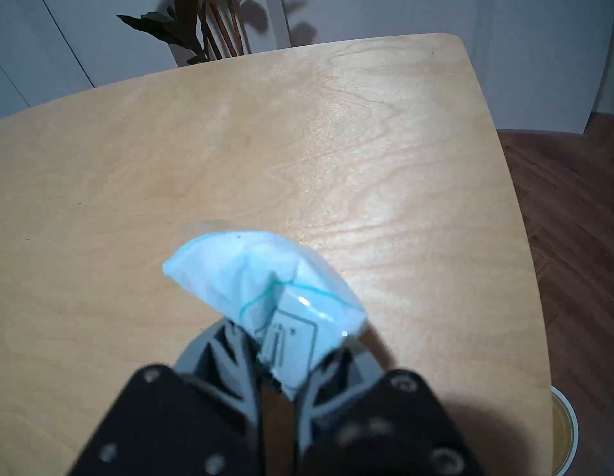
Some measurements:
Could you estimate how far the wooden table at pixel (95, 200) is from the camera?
Roughly 21.4 cm.
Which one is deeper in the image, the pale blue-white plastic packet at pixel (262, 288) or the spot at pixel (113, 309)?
The spot at pixel (113, 309).
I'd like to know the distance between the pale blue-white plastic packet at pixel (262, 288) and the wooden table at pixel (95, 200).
Roughly 19.3 cm.
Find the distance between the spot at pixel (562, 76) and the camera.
Roughly 103.6 cm.
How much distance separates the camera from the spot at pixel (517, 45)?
Roughly 100.5 cm.
